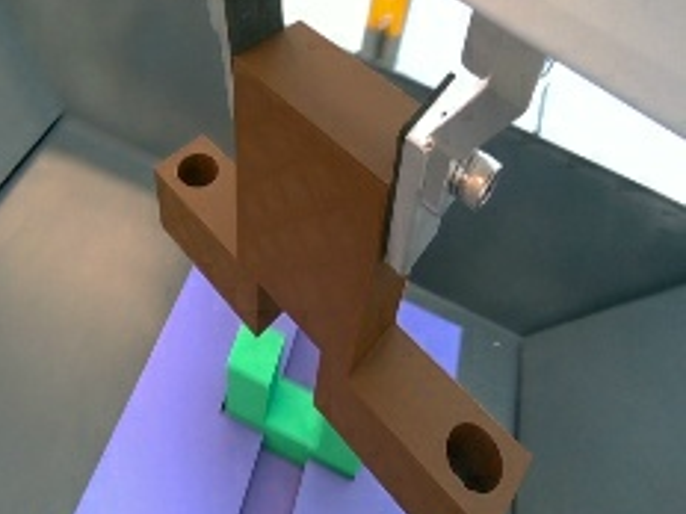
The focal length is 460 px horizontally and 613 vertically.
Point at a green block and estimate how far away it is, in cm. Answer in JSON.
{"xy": [252, 361], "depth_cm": 29.9}
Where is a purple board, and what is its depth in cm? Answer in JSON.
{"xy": [158, 512], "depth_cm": 30.1}
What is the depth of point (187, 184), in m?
0.233
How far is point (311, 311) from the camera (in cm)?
16.6
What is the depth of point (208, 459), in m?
0.321
